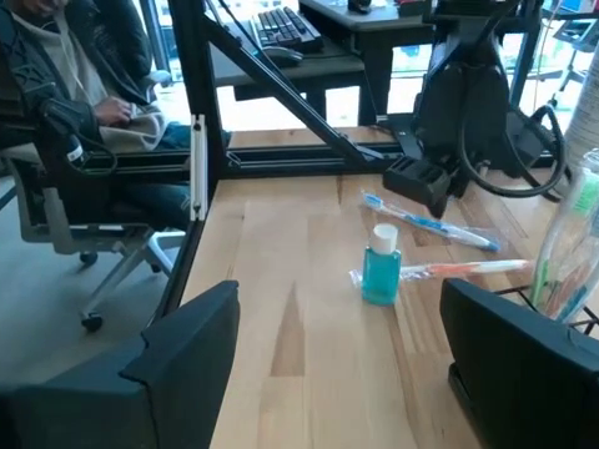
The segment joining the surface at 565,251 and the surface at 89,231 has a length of 50.8in.
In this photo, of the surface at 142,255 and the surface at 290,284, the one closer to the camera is the surface at 290,284.
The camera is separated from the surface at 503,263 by 18.0in.
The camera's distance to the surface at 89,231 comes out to 49.4in.
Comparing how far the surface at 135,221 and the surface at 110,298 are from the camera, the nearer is the surface at 135,221.
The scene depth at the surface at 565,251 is 10.2in.
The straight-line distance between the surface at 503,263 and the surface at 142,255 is 51.1in.
